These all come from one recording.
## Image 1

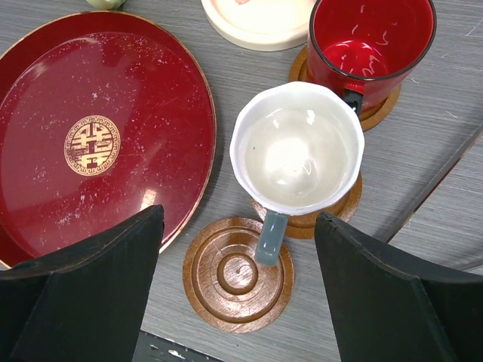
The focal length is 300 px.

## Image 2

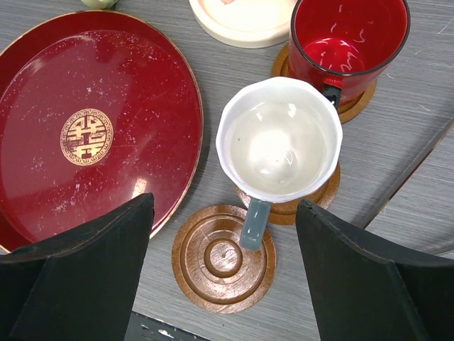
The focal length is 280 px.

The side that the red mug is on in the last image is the right.
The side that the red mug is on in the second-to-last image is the right.
